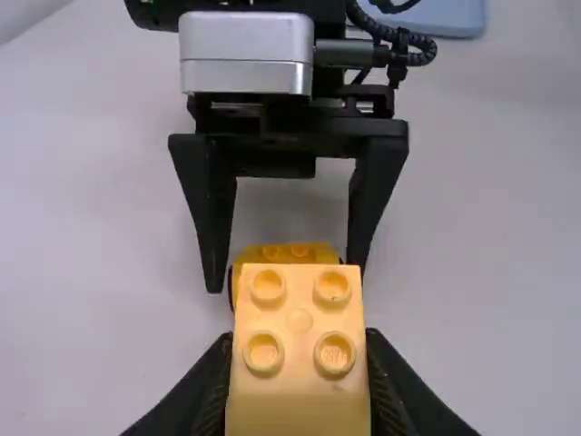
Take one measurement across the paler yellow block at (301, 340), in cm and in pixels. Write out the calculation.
Real size ≈ 3.2 cm
Edges: (233, 340), (365, 340)
Apparent size = 365 - 233 = 132 px
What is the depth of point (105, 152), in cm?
28.5
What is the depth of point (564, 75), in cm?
34.6
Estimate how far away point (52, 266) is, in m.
0.219
